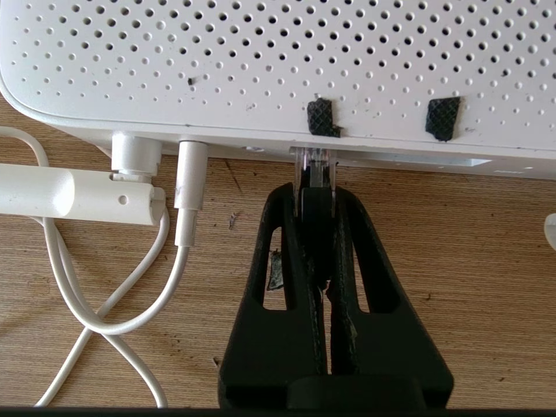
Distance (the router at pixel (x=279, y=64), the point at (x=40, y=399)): 6.1 inches
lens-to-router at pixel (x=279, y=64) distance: 4.3 inches
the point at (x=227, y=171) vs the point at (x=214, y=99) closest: The point at (x=214, y=99)
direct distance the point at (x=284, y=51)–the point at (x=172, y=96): 1.4 inches
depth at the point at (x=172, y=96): 4.3 inches
